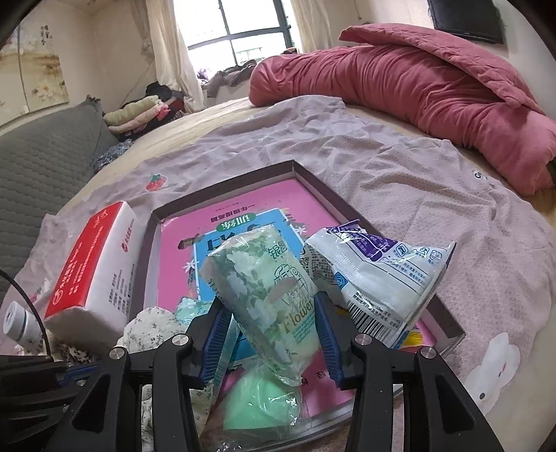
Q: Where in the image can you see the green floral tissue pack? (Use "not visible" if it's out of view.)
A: (267, 291)
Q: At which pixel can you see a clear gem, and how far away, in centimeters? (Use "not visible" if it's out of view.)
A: not visible
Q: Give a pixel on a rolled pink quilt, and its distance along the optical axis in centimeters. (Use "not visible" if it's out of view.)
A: (422, 86), 36.0 centimetres
